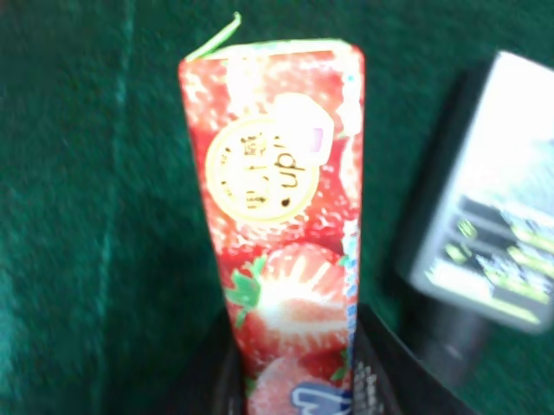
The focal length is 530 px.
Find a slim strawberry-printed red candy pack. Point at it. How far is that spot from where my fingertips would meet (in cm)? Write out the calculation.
Where the fingertips would meet: at (289, 339), depth ≈ 12.0 cm
Slim strawberry-printed red candy pack: at (273, 108), depth ≈ 7.2 cm
Ahead = object depth − fingertip depth = 7.2 − 12.0 = -4.8 cm
Right of the fingertips ≈ -0.3 cm
Down from the fingertips ≈ -4.4 cm
Distance = √(ahead² + right² + down²) = √((-4.8)² + (-0.3)² + (-4.4)²) = 6.5 cm
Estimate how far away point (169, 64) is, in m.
0.236
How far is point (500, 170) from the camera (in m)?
0.213
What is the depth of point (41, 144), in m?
0.239
